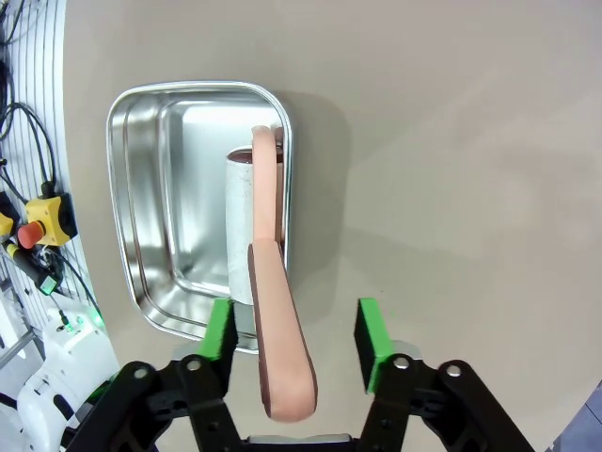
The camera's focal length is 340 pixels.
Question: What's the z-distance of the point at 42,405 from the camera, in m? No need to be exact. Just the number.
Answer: 0.42

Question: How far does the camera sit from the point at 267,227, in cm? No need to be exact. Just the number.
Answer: 19

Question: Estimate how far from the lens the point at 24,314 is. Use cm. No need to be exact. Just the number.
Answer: 71

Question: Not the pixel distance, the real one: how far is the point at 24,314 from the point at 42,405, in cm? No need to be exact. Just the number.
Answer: 43

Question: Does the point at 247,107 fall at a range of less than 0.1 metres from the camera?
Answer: no

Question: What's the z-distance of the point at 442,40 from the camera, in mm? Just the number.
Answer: 182

